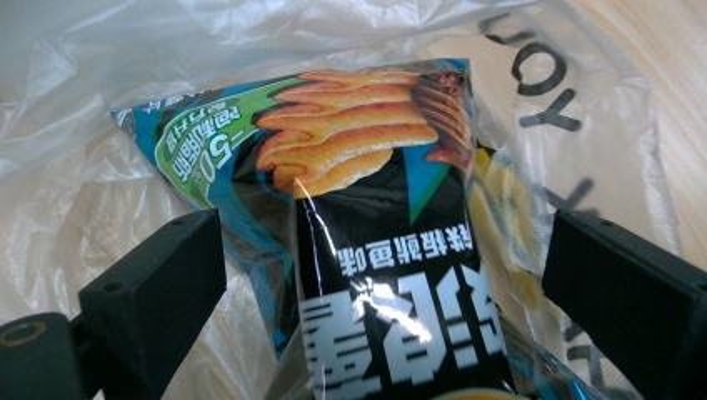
> how far between the spot at (x=509, y=89) and the snack packet seen at (x=376, y=242)
approx. 14.9 cm
> Give me the depth of the snack packet seen at (x=376, y=242).
approx. 8.7 cm
> camera to the spot at (x=479, y=67) distance pls
approx. 19.9 cm
> Range to the spot at (x=441, y=77)?
approx. 14.4 cm
> Is the spot at (x=509, y=89) less than 8 cm out from the lens?
no
> depth of the spot at (x=100, y=32)
approx. 12.7 cm
